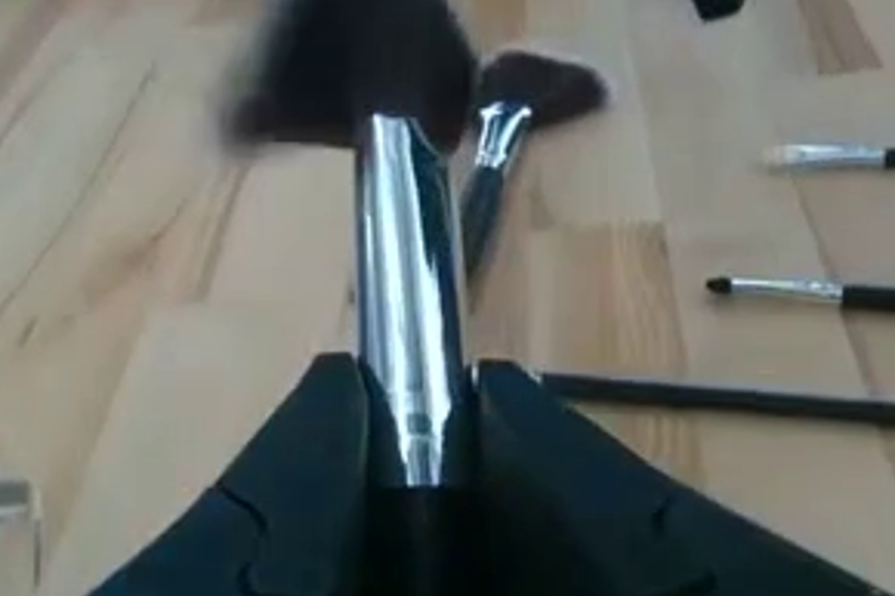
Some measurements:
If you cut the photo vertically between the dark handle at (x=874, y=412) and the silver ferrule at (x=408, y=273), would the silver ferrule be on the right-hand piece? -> no
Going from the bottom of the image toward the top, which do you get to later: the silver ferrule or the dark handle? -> the silver ferrule
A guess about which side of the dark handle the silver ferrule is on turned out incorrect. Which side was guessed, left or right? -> right
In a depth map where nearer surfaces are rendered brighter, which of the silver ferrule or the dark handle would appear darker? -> the dark handle
